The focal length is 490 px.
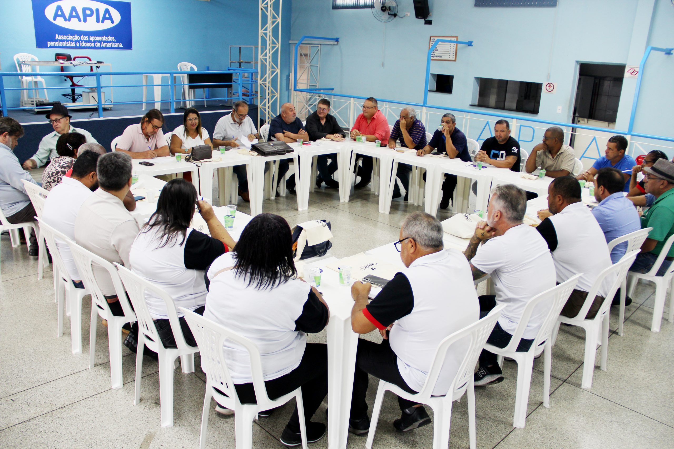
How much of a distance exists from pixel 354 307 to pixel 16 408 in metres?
1.73

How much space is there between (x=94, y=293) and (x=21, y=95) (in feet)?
26.9

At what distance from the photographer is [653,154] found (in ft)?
13.1

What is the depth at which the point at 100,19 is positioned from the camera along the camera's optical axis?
965 cm

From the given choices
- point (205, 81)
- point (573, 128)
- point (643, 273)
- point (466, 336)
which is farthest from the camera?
point (205, 81)

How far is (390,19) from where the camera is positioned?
10.4 meters

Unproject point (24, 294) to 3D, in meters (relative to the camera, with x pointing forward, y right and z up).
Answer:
(3.49, -2.21, -0.49)

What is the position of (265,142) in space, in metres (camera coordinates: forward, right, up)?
(5.41, -0.78, 0.90)

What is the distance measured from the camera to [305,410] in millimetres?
2201

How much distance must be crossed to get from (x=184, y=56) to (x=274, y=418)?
10.4 metres

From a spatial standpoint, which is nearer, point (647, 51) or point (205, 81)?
point (647, 51)

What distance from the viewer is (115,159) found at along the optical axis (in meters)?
2.59

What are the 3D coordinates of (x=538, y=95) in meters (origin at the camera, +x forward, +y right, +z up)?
(9.00, 3.66, 2.35)

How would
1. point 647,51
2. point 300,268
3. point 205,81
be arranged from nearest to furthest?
point 300,268 → point 647,51 → point 205,81

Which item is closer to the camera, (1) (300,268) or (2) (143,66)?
(1) (300,268)

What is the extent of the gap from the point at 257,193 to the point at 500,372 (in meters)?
3.34

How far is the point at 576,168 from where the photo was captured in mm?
5164

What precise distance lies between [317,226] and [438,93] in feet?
26.5

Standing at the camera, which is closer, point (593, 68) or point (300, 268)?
point (300, 268)

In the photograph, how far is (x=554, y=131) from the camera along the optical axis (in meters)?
4.67

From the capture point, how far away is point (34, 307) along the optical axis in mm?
3328

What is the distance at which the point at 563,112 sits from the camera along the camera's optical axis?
328 inches

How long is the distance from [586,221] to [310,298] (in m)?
1.66
